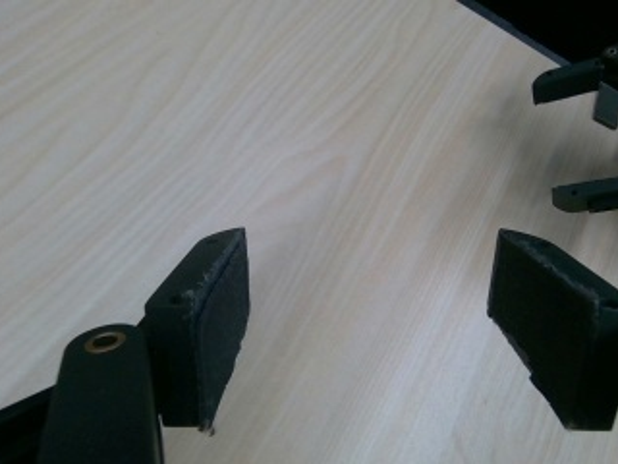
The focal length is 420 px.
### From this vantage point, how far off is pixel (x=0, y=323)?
about 199mm

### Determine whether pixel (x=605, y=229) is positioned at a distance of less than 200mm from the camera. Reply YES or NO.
NO

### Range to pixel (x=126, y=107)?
about 259mm

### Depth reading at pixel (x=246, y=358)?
about 211mm

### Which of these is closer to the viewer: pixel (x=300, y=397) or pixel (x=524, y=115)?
pixel (x=300, y=397)

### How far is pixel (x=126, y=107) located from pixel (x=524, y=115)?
about 289mm

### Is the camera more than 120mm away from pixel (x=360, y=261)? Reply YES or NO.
YES

